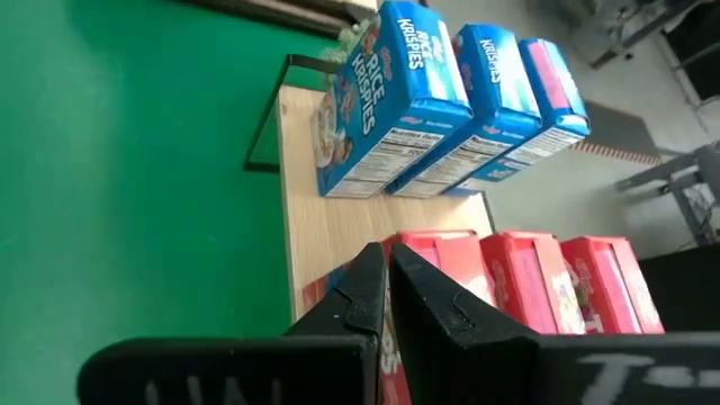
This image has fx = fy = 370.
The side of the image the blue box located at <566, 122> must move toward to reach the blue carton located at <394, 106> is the left.
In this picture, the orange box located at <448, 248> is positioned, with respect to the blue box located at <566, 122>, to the left.
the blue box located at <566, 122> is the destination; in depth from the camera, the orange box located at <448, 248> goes farther
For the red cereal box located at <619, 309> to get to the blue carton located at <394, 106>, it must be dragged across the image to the left.
